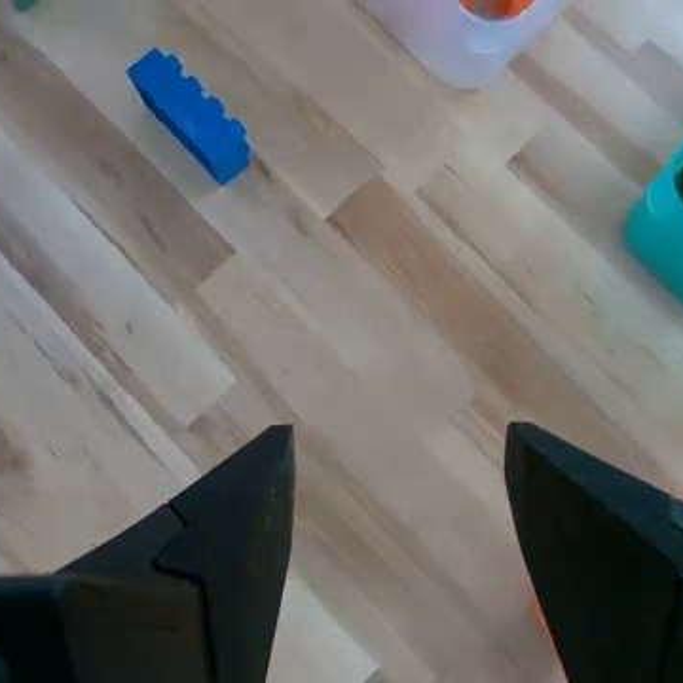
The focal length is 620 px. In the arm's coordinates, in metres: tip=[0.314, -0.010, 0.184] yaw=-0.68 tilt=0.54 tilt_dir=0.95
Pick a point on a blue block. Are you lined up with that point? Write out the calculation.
Blue block: at (188, 110)
Going straight down, the gripper lands at: (385, 454)
Gap right in the image: about -0.095 m
Gap up in the image: about 0.162 m
Image right, in the arm's axes = (cos(yaw), sin(yaw)) = (cos(-0.68), sin(-0.68)) = (0.778, -0.629)
Image up, in the arm's axes = (-sin(yaw), cos(yaw)) = (0.629, 0.778)
Move = gap right * image right + gap up * image up = -0.095 * (0.778, -0.629) + 0.162 * (0.629, 0.778) = (0.028, 0.186) m
Target = tip + move = (0.314, -0.010) + (0.028, 0.186) = (0.342, 0.176) m
Distance to move = sqrt(0.028^2 + 0.186^2) = 0.188 m
Lined up (within 0.02 m)? 0.188 >= 0.02, so no
